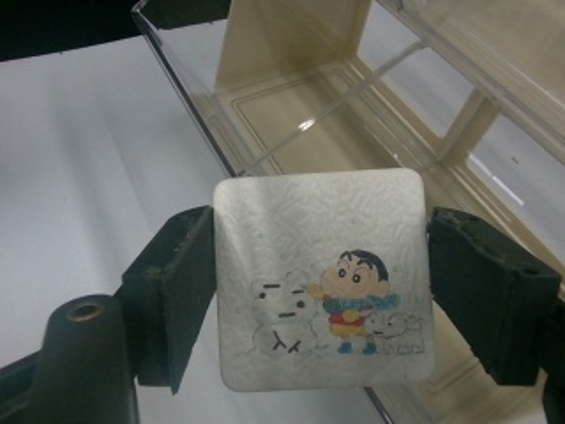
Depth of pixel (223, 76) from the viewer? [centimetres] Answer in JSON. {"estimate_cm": 28.0}
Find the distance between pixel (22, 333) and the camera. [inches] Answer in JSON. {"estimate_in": 7.4}
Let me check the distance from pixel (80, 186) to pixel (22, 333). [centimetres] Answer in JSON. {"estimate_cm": 8.9}
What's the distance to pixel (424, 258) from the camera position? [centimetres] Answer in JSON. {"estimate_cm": 8.7}
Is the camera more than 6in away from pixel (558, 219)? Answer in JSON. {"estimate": true}
